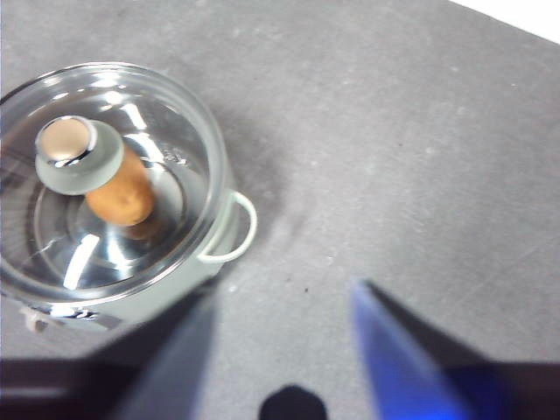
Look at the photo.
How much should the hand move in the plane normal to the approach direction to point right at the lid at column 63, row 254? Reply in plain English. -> Go 9.1 inches left and 4.8 inches down.
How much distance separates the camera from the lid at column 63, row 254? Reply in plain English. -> I'd say 16.2 inches.
